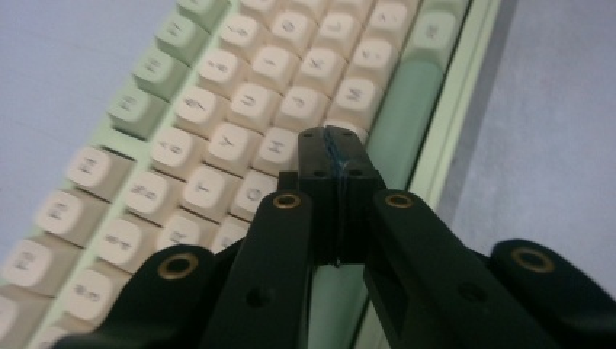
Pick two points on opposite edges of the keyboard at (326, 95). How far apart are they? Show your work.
Physical span ≈ 18.1 cm
Endpoints: (44, 199), (489, 36)
Apparent span = √((489 - 44)² + (199 - 36)²) = 474 px
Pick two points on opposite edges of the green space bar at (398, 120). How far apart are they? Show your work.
Physical span ≈ 1.7 cm
Endpoints: (379, 114), (424, 129)
Apparent span = √((424 - 379)² + (129 - 114)²) = 47 px
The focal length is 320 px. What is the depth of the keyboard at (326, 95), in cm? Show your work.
Depth = focal length · physical span / apparent span = 320 · 18.1 / 474 = 12.2 cm
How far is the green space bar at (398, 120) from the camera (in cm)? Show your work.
Depth = focal length · physical span / apparent span = 320 · 1.7 / 47 = 11.6 cm
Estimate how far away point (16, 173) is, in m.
0.178
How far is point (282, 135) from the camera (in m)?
0.115
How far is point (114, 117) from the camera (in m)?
0.125
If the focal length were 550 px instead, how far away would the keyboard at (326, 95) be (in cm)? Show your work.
Depth = focal length · physical span / apparent span = 550 · 18.1 / 474 = 21.0 cm
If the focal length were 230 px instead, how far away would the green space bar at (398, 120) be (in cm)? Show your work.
Depth = focal length · physical span / apparent span = 230 · 1.7 / 47 = 8.3 cm
